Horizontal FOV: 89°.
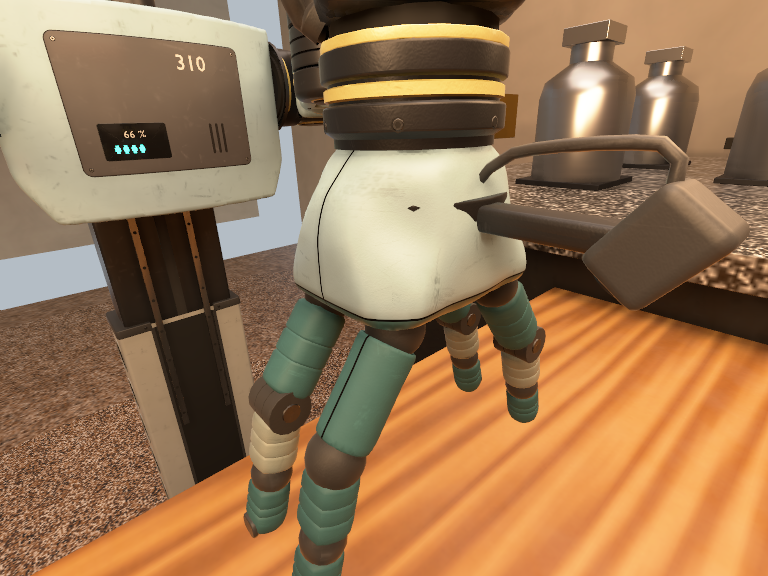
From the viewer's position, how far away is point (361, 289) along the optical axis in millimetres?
112

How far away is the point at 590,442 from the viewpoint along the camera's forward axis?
0.384m

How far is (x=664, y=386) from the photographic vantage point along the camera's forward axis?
461 millimetres

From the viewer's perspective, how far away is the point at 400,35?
3.89 inches

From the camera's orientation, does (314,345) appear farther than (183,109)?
No

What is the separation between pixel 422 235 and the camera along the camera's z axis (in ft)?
0.369

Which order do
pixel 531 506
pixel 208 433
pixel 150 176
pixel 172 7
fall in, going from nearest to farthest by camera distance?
1. pixel 531 506
2. pixel 150 176
3. pixel 208 433
4. pixel 172 7

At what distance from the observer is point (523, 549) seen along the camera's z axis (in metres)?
0.289

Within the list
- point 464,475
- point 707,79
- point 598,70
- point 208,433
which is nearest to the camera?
point 464,475

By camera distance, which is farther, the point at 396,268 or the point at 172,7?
the point at 172,7

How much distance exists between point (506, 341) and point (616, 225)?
9.5 cm

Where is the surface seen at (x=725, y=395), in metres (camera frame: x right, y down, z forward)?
(0.385, 0.121, 0.443)

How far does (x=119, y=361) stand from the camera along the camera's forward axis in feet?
7.502

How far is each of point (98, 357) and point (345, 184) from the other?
2823 millimetres

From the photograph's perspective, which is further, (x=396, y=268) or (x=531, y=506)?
(x=531, y=506)

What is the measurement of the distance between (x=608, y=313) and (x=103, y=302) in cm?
357.9

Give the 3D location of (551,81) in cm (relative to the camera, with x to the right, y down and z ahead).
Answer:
(43.1, -53.1, 101.1)

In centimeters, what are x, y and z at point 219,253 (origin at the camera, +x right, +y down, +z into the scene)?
(-31.0, -6.5, 74.1)

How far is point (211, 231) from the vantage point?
0.720m

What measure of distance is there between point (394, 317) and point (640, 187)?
3.759ft

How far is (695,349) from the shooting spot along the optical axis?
0.533m

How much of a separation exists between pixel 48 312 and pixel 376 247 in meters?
3.817

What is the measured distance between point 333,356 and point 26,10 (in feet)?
6.569
